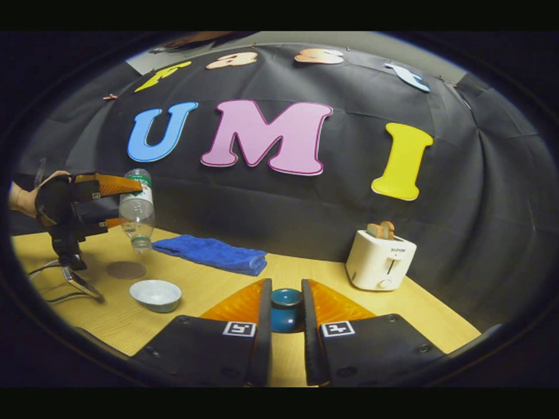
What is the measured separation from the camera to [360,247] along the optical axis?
1.352ft

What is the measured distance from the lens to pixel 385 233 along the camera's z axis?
1.266 ft

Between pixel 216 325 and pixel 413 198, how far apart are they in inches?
24.20

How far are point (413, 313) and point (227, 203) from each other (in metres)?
0.608

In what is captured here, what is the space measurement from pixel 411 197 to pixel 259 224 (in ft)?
1.669

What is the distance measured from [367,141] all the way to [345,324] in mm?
538

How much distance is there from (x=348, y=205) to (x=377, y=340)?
0.482 meters

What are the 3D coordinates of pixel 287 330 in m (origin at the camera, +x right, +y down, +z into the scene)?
(0.004, 0.089, 0.088)

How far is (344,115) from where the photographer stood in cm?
43.7

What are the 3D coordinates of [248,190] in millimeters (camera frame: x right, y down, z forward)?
(-90, -64, 514)

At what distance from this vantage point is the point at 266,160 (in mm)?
490

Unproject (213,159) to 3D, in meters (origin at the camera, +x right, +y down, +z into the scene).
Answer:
(-0.204, -0.179, 0.501)

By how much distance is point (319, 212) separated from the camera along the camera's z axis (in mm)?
506

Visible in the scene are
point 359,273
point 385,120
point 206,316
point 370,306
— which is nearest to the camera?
point 206,316

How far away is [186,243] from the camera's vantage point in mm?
465

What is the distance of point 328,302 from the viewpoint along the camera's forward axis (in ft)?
0.313

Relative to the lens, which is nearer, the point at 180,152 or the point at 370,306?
the point at 370,306

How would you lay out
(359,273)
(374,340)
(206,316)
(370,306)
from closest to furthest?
(374,340)
(206,316)
(370,306)
(359,273)

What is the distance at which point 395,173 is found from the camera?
17.44 inches

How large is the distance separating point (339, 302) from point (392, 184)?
49.9 cm

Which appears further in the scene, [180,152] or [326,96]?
[180,152]

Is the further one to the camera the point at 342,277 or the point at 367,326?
the point at 342,277

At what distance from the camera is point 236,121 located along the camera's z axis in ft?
1.545
